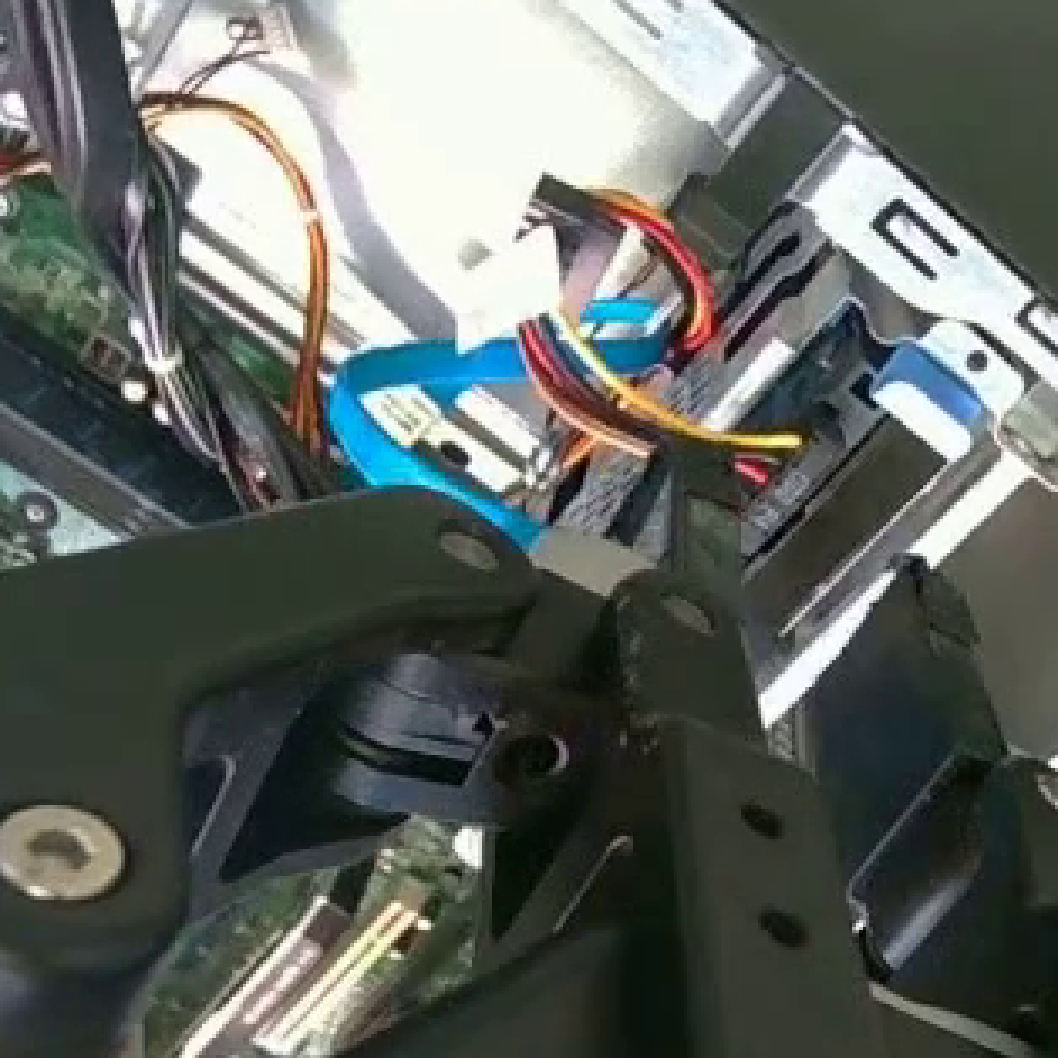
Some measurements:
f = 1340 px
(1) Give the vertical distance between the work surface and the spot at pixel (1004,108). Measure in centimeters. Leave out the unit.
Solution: 17.5
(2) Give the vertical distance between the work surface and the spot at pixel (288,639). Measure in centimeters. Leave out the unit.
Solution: 27.2
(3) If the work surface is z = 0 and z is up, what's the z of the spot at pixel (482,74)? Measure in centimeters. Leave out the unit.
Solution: 0.0
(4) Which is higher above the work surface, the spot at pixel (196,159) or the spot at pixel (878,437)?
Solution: spot at pixel (878,437)
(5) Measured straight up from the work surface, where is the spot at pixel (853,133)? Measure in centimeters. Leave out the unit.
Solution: 16.9
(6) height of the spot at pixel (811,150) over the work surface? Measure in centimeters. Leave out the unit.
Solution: 16.9
